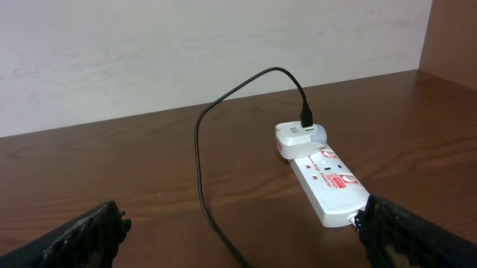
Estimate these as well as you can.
The white adapter at (x=300, y=141): still ahead of the fingertips after they advance 10 centimetres in the direction they face? yes
how far ahead of the gripper tips is the white socket strip along its axis
Give it in cm. Reply in plain English. Something like 15.5 centimetres.
The white socket strip is to the right of the end effector, true? yes
The white adapter at (x=300, y=141) sideways from the fingers: how far? Give it in cm. Reply in plain English. 8.9 centimetres to the right to line up with the white adapter at (x=300, y=141).
